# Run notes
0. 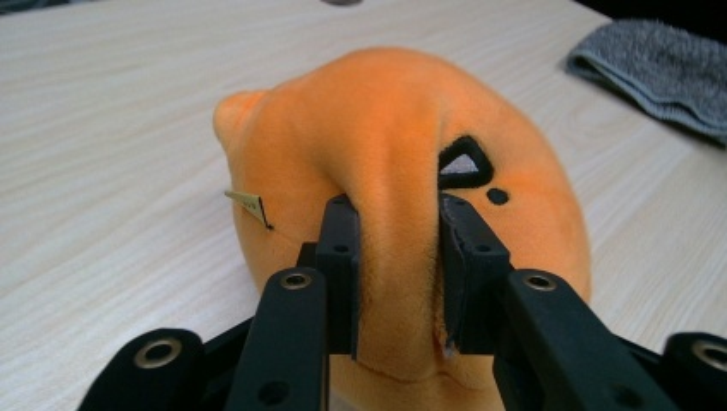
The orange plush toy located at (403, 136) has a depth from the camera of 9.7cm.
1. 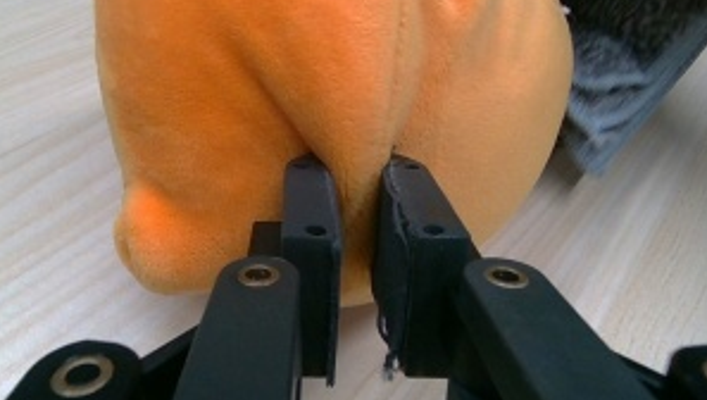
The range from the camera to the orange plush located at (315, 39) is 8.7cm.
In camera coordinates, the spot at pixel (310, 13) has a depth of 8.6cm.
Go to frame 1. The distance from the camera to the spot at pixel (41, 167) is 17.4cm.
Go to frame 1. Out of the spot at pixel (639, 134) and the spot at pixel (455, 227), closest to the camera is the spot at pixel (455, 227).
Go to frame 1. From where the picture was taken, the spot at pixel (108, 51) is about 9.4cm away.
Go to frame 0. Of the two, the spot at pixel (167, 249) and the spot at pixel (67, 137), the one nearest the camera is the spot at pixel (167, 249).
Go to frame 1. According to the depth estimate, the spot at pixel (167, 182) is 9.8cm from the camera.
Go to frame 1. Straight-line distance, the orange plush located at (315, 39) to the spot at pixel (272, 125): 1.9cm.
